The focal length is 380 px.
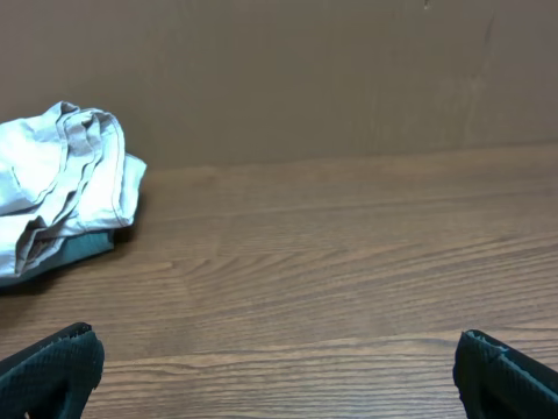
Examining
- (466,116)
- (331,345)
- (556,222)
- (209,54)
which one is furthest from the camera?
(466,116)

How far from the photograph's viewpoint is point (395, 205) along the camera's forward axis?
485 mm

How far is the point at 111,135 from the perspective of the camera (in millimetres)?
472

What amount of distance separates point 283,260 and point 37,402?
33.0 centimetres

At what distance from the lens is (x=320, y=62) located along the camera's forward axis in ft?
1.768

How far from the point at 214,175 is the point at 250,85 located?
0.146 metres

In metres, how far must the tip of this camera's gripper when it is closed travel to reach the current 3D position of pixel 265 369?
0.206

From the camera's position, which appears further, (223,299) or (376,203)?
(376,203)

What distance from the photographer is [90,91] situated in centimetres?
53.7

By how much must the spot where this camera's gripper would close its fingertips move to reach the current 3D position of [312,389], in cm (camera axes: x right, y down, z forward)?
(2.5, 9.4, 17.3)

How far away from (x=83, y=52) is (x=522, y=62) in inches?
24.95

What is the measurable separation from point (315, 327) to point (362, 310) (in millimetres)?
46

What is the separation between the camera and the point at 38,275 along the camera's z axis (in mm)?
388

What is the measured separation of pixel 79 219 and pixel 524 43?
636 mm

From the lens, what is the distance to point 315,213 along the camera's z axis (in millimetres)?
476

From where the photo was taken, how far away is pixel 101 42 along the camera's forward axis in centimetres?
50.2

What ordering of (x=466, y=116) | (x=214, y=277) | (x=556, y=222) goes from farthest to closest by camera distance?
(x=466, y=116) → (x=556, y=222) → (x=214, y=277)

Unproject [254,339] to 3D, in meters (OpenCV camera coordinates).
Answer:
(-0.020, 0.106, 0.308)

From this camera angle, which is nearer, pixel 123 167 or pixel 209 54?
pixel 123 167

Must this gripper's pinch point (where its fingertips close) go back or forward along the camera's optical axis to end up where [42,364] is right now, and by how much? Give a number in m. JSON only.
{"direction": "back", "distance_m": 0.022}

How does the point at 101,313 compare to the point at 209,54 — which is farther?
the point at 209,54

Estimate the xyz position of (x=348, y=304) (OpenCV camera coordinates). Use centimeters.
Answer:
(6.2, 8.5, 33.8)

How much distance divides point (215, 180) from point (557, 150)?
1.818 ft

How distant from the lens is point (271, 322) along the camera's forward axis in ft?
1.059

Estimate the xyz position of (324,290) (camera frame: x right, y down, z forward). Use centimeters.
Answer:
(4.3, 7.6, 35.5)

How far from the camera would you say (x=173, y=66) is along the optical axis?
52.8 centimetres

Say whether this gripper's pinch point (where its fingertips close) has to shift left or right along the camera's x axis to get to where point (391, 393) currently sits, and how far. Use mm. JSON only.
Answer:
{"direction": "right", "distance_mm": 79}
